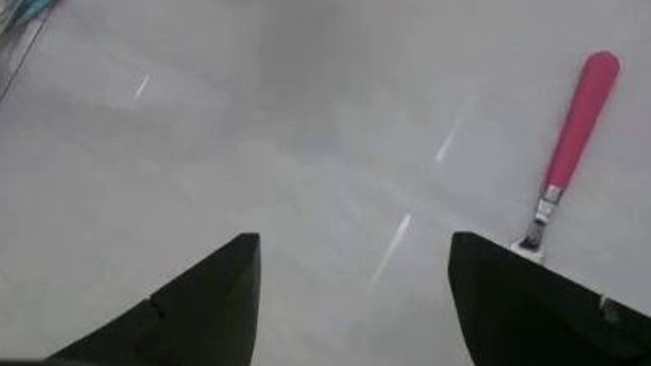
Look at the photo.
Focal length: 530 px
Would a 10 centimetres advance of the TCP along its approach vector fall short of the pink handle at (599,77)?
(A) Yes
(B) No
A
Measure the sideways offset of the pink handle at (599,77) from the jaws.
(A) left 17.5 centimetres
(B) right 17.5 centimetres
B
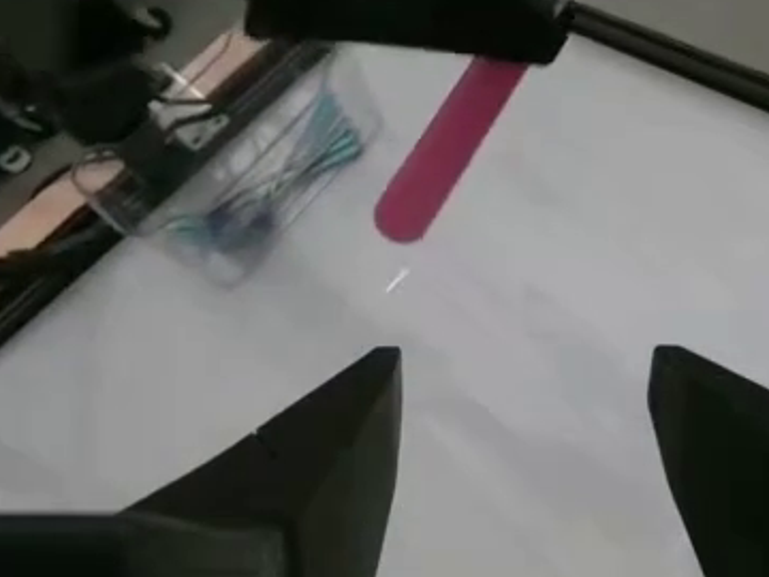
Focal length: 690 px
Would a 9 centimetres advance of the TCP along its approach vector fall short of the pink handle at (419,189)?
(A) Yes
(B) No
A
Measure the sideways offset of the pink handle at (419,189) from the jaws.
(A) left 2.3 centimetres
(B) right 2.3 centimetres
A
